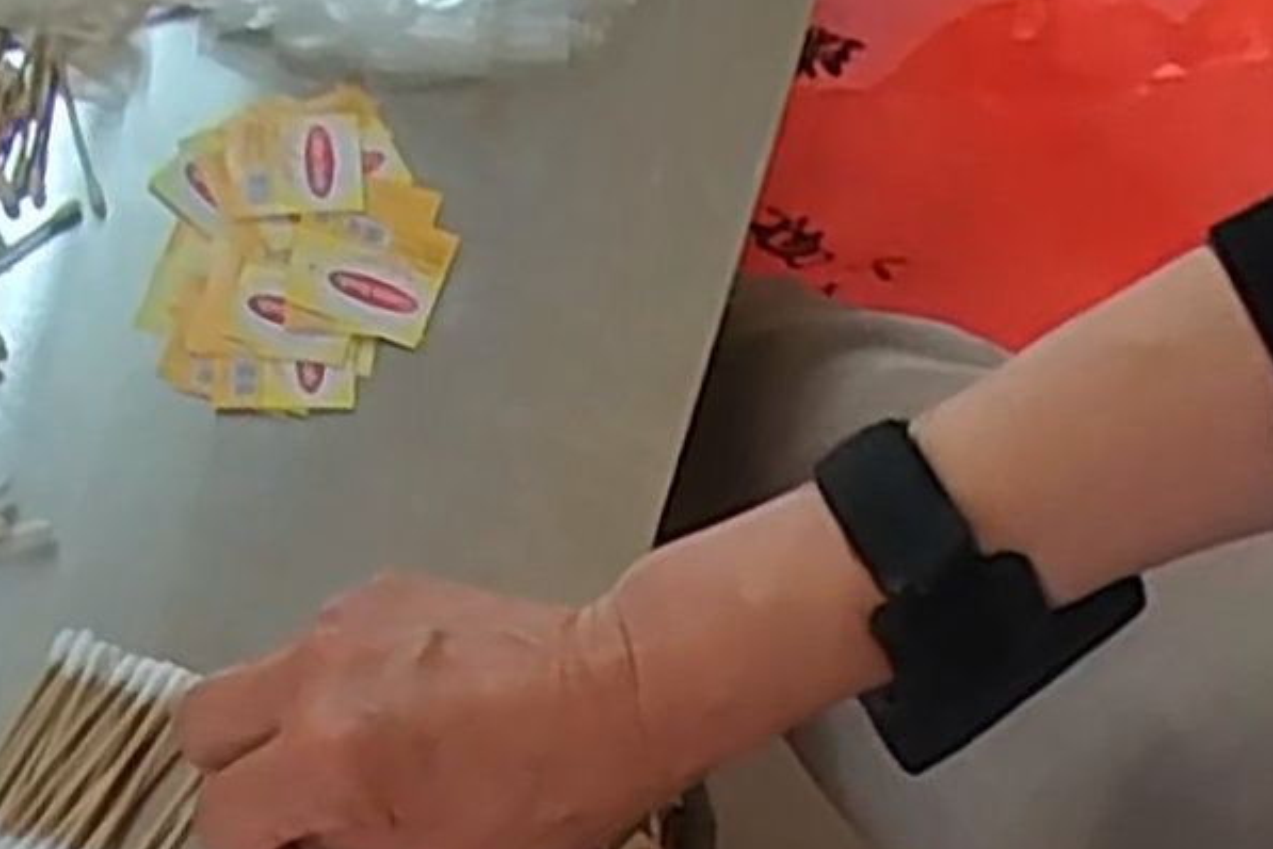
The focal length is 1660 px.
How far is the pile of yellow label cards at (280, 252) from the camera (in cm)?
52.4
